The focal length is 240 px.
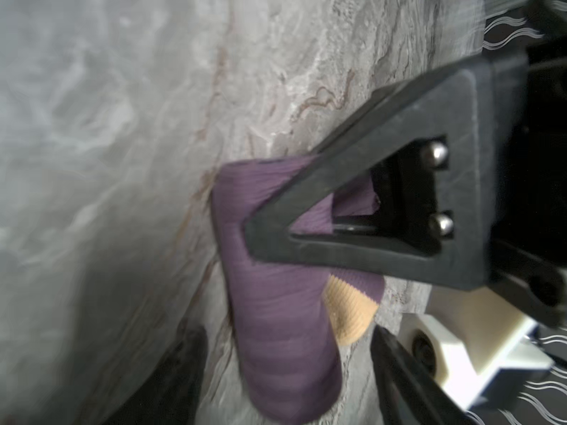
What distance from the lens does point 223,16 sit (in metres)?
0.091

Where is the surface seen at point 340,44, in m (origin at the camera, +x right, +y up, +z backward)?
(0.035, 0.099, -0.146)

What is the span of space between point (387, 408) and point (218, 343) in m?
0.069

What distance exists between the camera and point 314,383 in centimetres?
10.3

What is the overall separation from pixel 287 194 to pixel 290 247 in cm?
1.8

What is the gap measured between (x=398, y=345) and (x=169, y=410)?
7.2cm

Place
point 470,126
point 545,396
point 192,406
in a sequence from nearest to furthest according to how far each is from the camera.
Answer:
point 470,126 → point 192,406 → point 545,396

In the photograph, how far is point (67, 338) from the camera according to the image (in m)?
0.069

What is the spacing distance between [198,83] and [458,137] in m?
0.086

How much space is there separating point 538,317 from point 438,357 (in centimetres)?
5.1

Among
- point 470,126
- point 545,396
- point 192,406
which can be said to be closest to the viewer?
point 470,126

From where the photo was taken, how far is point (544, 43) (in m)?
0.058

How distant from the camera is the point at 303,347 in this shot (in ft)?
0.321

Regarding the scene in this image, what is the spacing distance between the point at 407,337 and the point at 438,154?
0.098 meters

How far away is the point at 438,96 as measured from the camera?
2.43 inches

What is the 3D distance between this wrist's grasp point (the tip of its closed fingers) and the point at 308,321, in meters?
0.012

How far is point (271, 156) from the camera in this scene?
11.5 centimetres

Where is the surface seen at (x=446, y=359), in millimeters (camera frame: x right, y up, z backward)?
(69, -58, -100)

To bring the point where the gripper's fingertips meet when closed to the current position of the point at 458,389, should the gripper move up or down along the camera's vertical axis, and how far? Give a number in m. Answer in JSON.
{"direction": "down", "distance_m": 0.022}

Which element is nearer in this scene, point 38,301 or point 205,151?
point 38,301

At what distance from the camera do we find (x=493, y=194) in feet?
0.224

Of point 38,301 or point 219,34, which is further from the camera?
point 219,34

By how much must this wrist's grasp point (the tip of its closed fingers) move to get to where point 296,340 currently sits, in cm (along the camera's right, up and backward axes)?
(0.4, 0.1, -0.1)

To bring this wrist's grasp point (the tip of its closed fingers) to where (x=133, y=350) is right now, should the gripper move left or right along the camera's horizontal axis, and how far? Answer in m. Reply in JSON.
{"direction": "left", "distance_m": 0.051}

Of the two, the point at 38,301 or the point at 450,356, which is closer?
the point at 38,301

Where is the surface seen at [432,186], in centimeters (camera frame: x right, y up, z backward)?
(4.6, 0.8, -7.2)

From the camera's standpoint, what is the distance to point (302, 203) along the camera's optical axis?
0.261 feet
